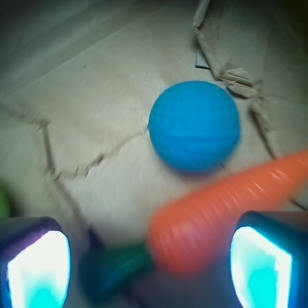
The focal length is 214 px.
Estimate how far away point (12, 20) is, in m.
0.12
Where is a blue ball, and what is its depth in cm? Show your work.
Position in the image: (194, 125)
Edges: (148, 127), (239, 127)
Apparent span = 239 - 148 = 91 px
True span ~ 4.0 cm
Distance from the camera = focal length * true span / apparent span = 214 * 4.0 / 91 = 9.4 cm
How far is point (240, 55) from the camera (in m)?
0.12
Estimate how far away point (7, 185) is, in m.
0.11
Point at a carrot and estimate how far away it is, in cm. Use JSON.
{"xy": [235, 206], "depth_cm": 8.9}
